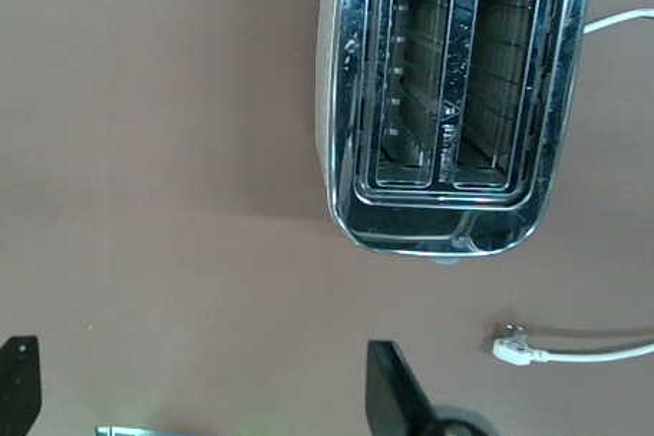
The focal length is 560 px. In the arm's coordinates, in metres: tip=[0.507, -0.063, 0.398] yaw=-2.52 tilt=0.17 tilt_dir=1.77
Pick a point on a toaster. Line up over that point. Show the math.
Toaster: at (453, 63)
Going straight down, the gripper lands at: (258, 101)
Offset right in the image: about 0.130 m
Offset up in the image: about 0.059 m
Image right, in the arm's axes = (cos(yaw), sin(yaw)) = (cos(-2.52), sin(-2.52)) = (-0.813, -0.582)
Image up, in the arm's axes = (-sin(yaw), cos(yaw)) = (0.582, -0.813)
Move = offset right * image right + offset up * image up = 0.130 * (-0.813, -0.582) + 0.059 * (0.582, -0.813) = (-0.071, -0.124) m
New position = tip + move = (0.507, -0.063) + (-0.071, -0.124) = (0.436, -0.187) m
Length of the move = sqrt((-0.071)^2 + (-0.124)^2) = 0.143 m
Lined up before moving (within 0.02 m)? 0.143 >= 0.02, so no
